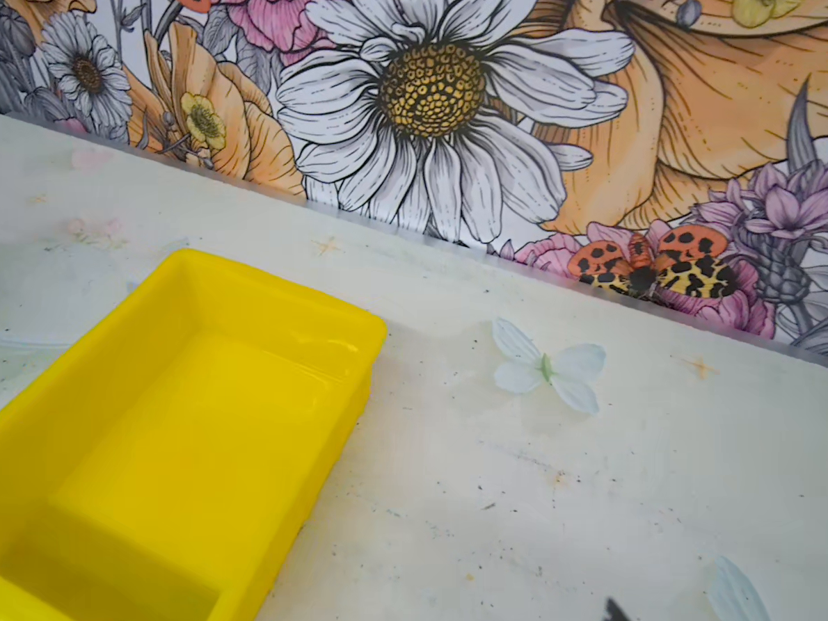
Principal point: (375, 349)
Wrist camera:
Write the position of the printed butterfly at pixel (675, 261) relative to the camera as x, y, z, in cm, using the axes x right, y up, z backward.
30.7, 10.9, -46.5
